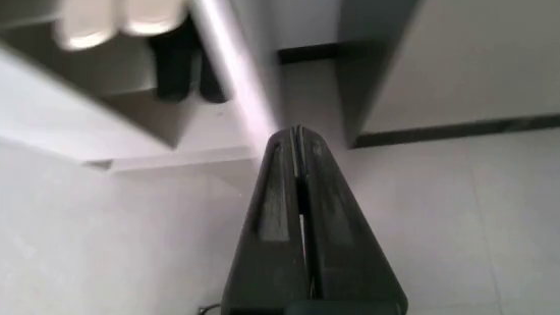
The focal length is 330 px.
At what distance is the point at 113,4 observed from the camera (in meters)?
0.387

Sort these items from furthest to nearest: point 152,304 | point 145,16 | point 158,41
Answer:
point 152,304, point 158,41, point 145,16

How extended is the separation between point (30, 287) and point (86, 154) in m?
0.433

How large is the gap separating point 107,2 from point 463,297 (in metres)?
0.926

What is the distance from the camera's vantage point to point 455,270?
81.5cm

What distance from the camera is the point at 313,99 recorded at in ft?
3.175

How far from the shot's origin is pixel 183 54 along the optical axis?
1.980 feet

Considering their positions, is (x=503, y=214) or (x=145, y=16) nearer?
(x=145, y=16)

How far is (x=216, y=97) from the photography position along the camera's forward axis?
61.9 cm

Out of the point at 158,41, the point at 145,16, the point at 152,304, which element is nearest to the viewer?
the point at 145,16

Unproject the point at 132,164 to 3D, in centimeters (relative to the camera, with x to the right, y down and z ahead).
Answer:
(-42.7, 2.0, 95.2)

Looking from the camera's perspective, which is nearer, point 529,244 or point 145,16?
point 145,16

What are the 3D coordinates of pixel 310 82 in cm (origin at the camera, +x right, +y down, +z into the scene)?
(8.7, -22.4, 98.6)

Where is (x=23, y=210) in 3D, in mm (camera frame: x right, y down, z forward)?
(-751, 156, 952)

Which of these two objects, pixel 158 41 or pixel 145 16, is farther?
pixel 158 41

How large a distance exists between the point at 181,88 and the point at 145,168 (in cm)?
44.2

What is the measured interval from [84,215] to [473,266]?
1.038 meters

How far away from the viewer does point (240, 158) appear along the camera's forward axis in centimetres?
92.3

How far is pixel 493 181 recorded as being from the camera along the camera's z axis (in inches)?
33.57

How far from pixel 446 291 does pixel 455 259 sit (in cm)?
7.9

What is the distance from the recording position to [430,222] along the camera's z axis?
33.17 inches

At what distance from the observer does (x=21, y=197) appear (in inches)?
37.93

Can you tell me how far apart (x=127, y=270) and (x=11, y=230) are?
15.08 inches
